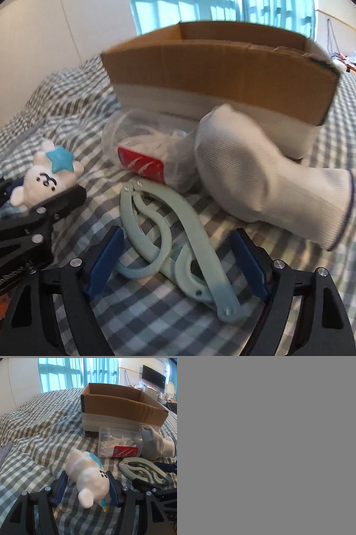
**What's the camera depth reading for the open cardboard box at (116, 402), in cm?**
13.7 cm

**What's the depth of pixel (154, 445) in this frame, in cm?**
12.8 cm

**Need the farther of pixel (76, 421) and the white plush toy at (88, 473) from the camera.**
Pixel (76, 421)

